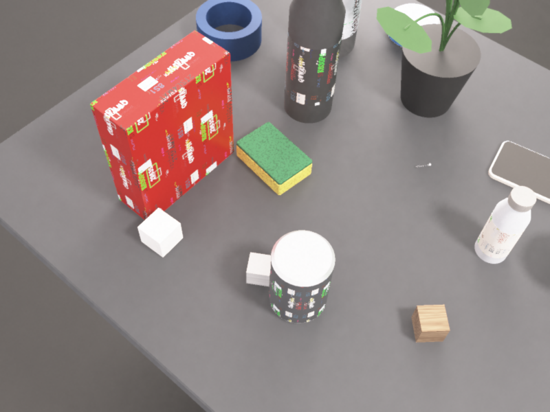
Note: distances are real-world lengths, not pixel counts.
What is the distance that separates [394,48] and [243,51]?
259 mm

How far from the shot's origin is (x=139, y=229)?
830 millimetres

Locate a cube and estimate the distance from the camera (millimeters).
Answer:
(258, 269), 811 millimeters

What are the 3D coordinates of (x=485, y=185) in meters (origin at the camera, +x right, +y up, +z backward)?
(0.307, 0.031, -0.933)

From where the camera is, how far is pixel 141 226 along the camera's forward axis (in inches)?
32.71

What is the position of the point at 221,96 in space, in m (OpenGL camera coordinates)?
(-0.070, 0.144, -0.835)

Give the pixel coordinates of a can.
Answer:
(300,276)

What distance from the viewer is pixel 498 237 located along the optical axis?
812mm

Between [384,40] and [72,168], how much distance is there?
0.56m

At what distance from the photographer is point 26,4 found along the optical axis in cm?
219.0

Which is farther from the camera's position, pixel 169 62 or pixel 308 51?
pixel 308 51

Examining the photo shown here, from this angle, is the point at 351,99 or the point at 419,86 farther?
the point at 351,99

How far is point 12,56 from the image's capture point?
2.05 m

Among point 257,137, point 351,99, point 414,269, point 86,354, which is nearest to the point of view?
point 414,269

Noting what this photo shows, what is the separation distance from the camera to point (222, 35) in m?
1.03

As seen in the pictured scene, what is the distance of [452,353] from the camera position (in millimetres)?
786

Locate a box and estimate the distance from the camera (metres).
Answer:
(168, 123), 0.774 metres

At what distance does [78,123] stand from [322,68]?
0.38 m

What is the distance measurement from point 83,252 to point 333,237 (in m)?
0.34

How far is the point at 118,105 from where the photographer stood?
73.6cm
